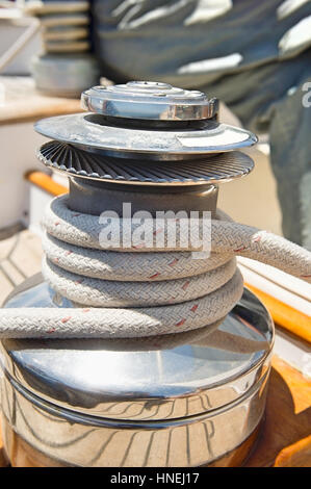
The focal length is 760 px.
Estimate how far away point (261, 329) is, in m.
0.476
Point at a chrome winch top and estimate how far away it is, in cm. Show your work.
Position in the image: (147, 137)
Edge pixels: (36, 129), (255, 142)
Size in pixels = sqrt((255 - 36)^2 + (142 - 129)^2) = 219 px
Actual size: about 12.1 cm
Depth = focal length * actual size / size in pixels = 760 * 12.1 / 219 = 42.0 cm
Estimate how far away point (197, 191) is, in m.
0.439
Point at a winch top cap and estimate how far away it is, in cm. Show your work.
Position in the image: (149, 102)
Edge pixels: (81, 98), (217, 106)
Size in pixels = sqrt((217 - 81)^2 + (106 - 98)^2) = 136 px
Actual size: about 7.5 cm
Depth = focal length * actual size / size in pixels = 760 * 7.5 / 136 = 41.9 cm
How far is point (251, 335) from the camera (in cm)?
46.6
